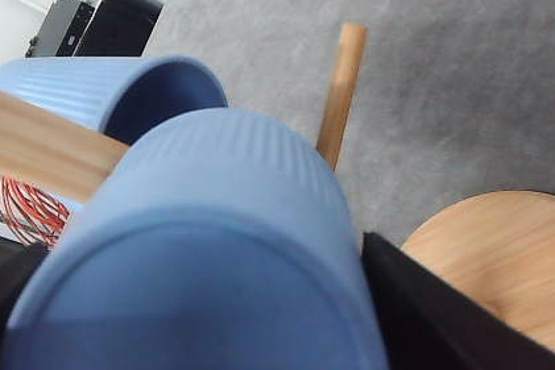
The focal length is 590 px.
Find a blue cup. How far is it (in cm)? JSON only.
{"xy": [198, 303], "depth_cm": 9.2}
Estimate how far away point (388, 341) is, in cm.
10.8
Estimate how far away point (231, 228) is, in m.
0.091
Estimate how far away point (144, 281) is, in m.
0.093
